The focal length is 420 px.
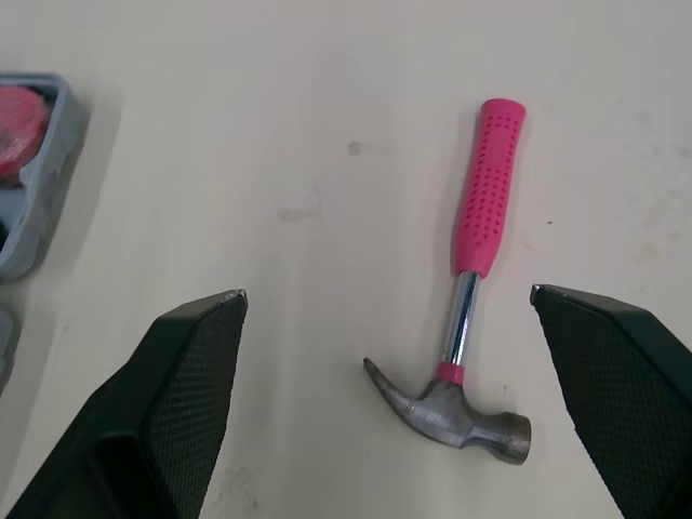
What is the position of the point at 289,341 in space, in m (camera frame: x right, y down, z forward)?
(-0.030, 0.040, 0.209)

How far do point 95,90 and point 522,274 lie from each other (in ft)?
0.91

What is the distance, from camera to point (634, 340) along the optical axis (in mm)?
68

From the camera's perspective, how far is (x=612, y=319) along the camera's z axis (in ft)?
0.24

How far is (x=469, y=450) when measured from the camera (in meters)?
0.19

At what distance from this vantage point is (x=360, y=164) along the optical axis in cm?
24.6

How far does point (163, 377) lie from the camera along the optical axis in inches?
2.42

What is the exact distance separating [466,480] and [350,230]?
0.429ft

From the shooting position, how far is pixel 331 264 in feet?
0.73

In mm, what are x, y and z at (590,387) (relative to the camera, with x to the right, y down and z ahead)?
(45, 24, 79)

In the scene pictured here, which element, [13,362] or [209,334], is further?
[13,362]

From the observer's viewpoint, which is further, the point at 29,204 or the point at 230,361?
the point at 29,204

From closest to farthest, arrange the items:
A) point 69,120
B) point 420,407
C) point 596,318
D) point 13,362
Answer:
point 596,318, point 420,407, point 13,362, point 69,120

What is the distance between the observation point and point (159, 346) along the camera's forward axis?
6.8 cm

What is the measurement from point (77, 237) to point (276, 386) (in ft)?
0.45

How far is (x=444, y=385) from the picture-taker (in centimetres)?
18.3

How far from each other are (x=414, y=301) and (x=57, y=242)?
0.19m

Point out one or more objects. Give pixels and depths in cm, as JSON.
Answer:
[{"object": "pink-handled hammer", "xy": [476, 231], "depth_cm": 21.5}]
